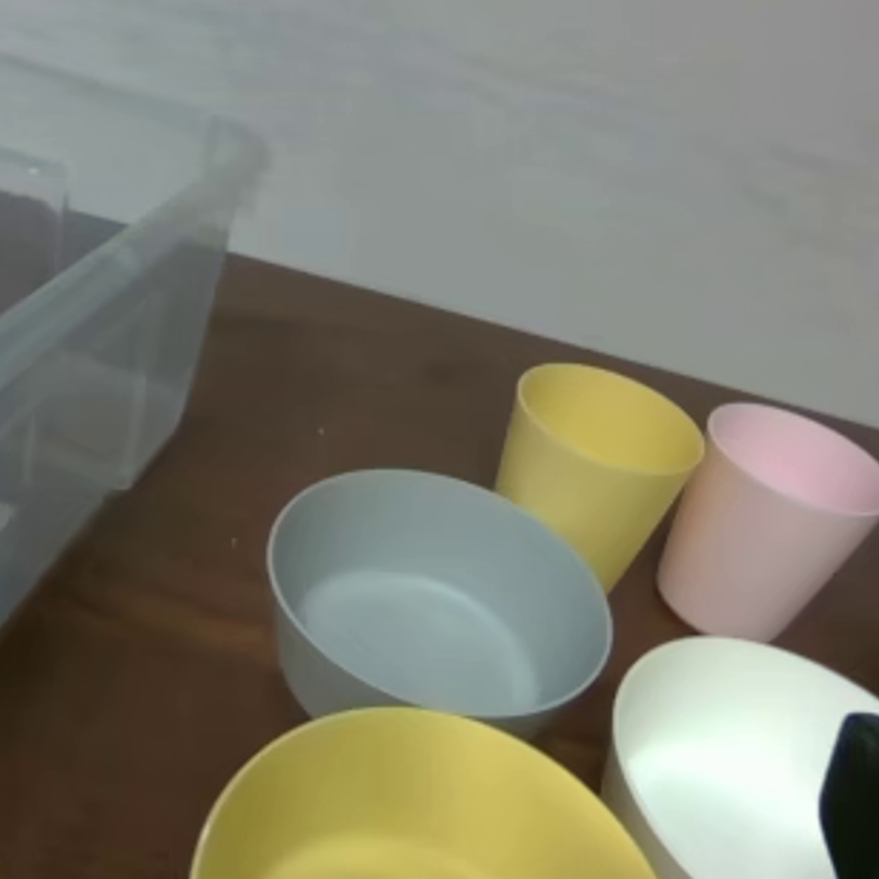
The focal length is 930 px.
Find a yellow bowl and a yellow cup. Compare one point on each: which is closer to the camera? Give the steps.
Yellow bowl: pixel (405, 843), depth ≈ 27.1 cm
Yellow cup: pixel (594, 465), depth ≈ 33.5 cm
Depths: 27.1 < 33.5
Closer: yellow bowl
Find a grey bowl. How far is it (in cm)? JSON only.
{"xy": [442, 617], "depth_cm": 36.4}
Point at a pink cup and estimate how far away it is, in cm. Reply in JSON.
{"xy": [785, 502], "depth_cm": 34.4}
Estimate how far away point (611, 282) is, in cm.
59.6
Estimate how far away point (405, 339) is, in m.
0.569
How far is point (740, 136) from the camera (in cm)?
54.0
